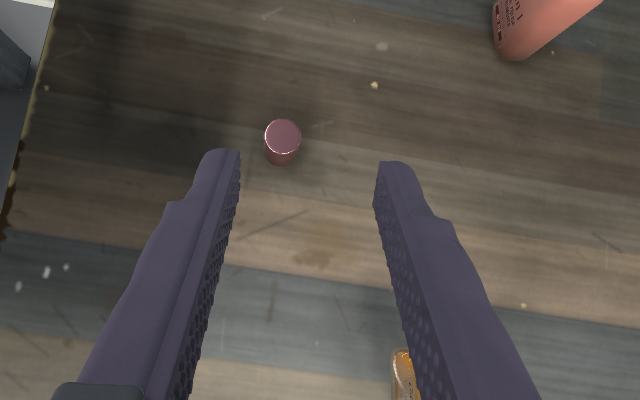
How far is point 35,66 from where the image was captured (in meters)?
0.754

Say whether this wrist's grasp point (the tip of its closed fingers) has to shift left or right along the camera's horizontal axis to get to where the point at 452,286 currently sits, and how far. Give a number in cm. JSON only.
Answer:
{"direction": "right", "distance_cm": 3.2}

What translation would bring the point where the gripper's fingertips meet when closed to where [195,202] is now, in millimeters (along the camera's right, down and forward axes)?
(-28, 8, -41)

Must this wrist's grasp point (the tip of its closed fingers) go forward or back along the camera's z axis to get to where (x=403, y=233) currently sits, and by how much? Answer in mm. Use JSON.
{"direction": "back", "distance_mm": 43}

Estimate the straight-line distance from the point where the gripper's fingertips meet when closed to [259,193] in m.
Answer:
0.095

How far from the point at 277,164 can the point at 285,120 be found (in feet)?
0.093

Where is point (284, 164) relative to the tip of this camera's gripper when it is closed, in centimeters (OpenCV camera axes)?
(-1.4, -1.1, 8.9)

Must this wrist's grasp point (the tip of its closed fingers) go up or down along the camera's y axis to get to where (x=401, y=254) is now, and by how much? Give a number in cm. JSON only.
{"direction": "down", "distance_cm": 2.1}

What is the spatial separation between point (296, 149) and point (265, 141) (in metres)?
0.015

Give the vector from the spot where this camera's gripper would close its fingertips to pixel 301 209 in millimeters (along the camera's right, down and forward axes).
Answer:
(-6, 12, 92)

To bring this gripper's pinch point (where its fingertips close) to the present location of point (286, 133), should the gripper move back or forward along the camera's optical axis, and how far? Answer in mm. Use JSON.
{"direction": "forward", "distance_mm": 68}

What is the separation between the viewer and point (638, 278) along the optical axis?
277 mm

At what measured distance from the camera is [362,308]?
0.843 ft

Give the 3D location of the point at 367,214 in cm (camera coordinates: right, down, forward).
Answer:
(2.5, 0.8, 26.4)

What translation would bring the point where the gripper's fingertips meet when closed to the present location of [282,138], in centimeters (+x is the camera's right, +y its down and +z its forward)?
(-1.4, -2.1, 6.8)

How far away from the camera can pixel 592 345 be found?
10.56 inches

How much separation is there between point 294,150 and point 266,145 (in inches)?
0.52

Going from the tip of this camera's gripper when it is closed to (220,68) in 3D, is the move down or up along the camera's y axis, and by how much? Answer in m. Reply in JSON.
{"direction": "up", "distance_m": 0.062}

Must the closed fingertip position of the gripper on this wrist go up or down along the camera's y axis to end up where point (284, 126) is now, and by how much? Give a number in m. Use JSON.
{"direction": "up", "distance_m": 0.027}

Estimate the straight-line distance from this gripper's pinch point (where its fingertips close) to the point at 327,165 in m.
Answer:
0.098
